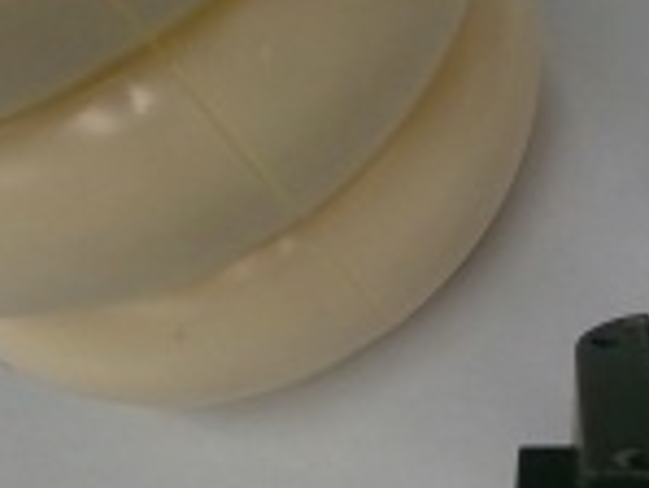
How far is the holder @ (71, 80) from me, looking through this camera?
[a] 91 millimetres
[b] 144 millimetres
[a]

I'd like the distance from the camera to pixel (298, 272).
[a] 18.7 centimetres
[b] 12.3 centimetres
[b]

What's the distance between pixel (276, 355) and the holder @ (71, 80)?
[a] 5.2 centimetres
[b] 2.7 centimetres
[a]

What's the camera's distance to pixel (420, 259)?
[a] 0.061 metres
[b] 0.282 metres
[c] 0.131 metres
[c]

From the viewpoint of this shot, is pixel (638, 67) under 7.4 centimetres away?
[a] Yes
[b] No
[b]

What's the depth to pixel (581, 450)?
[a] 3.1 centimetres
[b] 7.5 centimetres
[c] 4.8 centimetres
[b]

